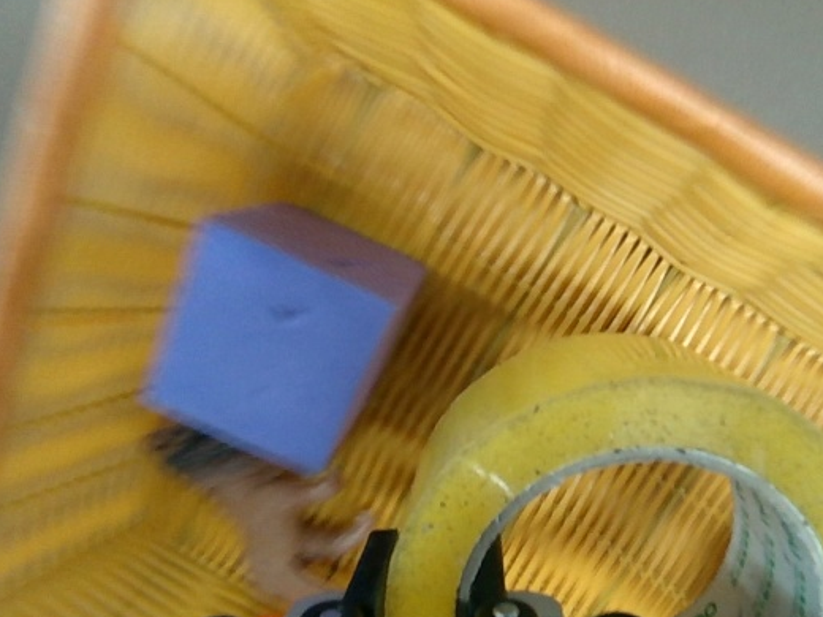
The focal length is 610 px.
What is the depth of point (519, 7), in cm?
14.7
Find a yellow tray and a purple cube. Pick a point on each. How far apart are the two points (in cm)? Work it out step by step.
Yellow tray: at (405, 98), depth: about 21.4 cm
Purple cube: at (290, 306), depth: about 17.5 cm
Gap in the image plane: about 8.0 cm
Depth gap = 21.4 - 17.5 = 3.9 cm
Total distance = sqrt(gap in the image plane^2 + depth gap^2) = sqrt(8.0^2 + 3.9^2) = 8.9 cm
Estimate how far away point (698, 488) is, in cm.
23.9
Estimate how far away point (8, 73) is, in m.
0.237
